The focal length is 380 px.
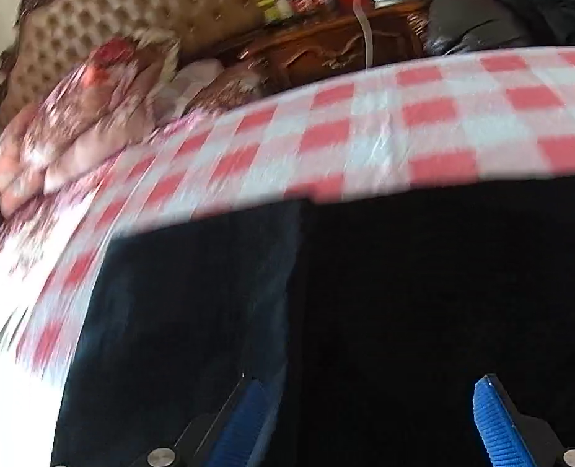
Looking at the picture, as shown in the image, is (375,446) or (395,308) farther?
(395,308)

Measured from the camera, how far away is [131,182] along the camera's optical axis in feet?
1.980

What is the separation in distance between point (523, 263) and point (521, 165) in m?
0.130

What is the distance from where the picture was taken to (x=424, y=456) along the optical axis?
0.469 feet

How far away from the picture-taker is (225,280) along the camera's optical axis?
27.1 cm

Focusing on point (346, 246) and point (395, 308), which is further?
point (346, 246)

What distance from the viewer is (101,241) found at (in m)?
0.500

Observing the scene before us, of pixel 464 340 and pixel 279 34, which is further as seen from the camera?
pixel 279 34

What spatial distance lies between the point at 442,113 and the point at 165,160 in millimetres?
423

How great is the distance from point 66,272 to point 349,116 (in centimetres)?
44.2

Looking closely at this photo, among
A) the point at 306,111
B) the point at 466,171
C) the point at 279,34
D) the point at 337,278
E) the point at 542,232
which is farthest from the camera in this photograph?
the point at 279,34

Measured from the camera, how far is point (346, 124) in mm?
422

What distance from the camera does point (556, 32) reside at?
1.739 feet

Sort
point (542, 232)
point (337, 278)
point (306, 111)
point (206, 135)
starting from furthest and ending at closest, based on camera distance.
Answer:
point (206, 135) > point (306, 111) > point (337, 278) > point (542, 232)

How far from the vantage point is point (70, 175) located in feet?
4.577

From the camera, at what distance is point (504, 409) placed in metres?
0.078

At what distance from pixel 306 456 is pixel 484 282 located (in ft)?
0.431

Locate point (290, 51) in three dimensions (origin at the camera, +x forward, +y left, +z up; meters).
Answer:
(1.120, 0.015, 0.577)

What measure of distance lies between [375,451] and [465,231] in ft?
0.452

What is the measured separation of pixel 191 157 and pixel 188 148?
4.4 cm

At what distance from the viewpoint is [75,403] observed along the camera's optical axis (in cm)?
27.0

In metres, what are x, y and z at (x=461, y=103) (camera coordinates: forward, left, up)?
(0.366, -0.179, 0.146)

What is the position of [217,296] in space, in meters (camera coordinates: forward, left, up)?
(0.264, 0.050, -0.043)
